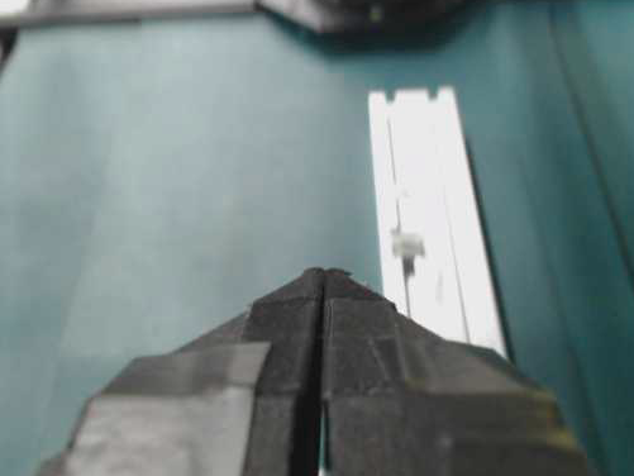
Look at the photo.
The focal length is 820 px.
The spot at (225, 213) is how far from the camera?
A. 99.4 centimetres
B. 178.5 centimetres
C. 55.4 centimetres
C. 55.4 centimetres

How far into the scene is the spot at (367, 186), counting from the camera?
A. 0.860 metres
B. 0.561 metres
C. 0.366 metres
B. 0.561 metres

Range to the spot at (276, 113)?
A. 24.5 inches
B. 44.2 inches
A. 24.5 inches

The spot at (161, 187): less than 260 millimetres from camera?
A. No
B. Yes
A. No

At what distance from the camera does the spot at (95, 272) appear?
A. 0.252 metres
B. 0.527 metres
B. 0.527 metres

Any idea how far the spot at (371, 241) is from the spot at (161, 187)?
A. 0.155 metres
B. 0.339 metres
A. 0.155 metres

